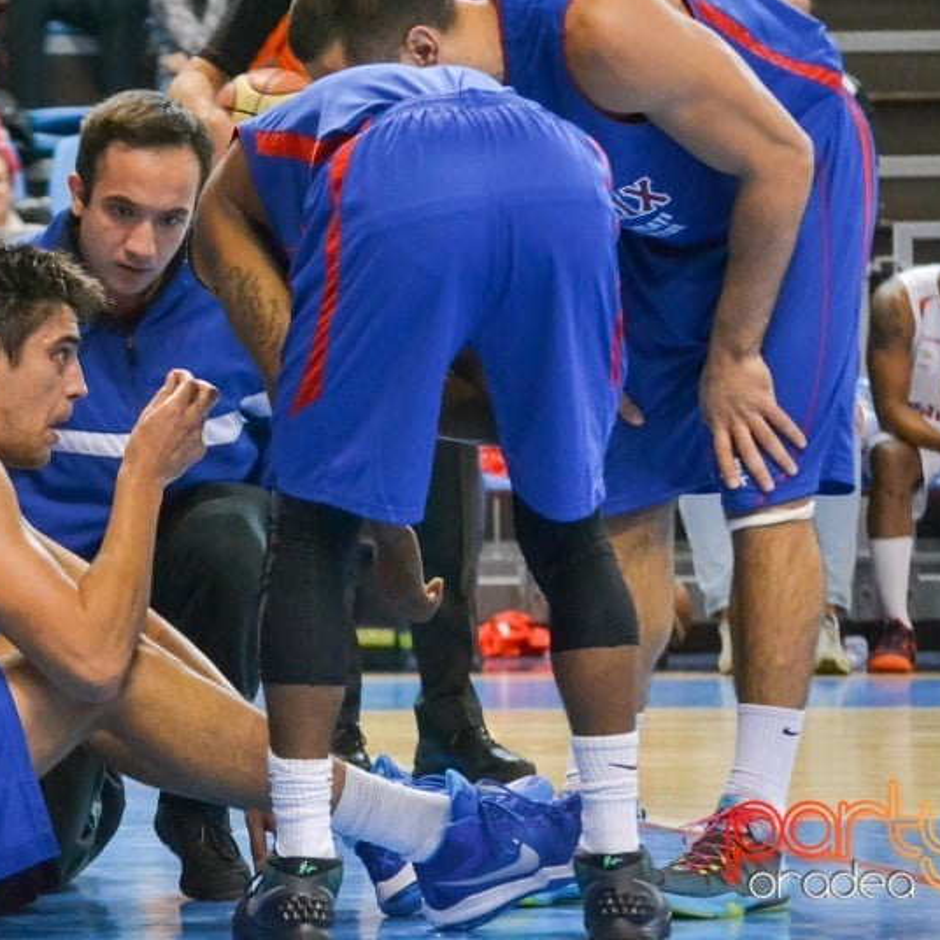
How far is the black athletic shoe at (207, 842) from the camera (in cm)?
716.4
